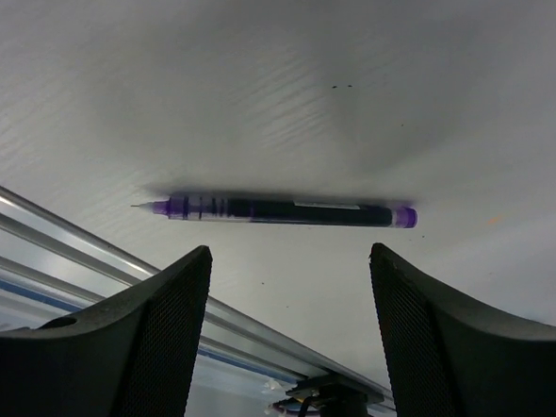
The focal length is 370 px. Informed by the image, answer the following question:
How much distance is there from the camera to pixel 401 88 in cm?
11.9

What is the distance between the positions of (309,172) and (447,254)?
119 mm

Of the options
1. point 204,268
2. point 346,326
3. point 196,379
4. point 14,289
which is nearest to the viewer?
point 204,268

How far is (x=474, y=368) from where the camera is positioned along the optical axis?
6.2 centimetres

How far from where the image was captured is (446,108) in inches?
5.01

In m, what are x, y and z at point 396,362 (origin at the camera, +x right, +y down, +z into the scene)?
(0.036, 0.046, 0.110)

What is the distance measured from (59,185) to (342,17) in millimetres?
117

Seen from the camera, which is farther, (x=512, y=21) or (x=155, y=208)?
(x=155, y=208)

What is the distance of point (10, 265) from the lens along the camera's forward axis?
0.176 meters

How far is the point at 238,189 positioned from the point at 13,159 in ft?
0.259

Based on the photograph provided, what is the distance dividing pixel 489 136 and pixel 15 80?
0.526 feet

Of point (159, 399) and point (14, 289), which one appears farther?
point (14, 289)

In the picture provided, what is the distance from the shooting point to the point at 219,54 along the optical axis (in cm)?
10.4

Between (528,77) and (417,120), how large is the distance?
0.038 m

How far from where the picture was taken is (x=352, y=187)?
0.158m

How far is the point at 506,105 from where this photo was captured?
0.128 meters

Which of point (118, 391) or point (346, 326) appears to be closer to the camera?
point (118, 391)

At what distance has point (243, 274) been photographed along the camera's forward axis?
0.211 m

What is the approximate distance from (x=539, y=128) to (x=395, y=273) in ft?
0.282

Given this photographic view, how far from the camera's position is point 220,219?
0.513ft

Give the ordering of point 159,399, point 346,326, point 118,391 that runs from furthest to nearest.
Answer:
point 346,326 > point 159,399 > point 118,391

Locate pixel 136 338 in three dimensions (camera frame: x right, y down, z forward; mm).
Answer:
(-31, 28, 81)

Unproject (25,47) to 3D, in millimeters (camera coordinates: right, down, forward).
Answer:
(-67, -43, 99)
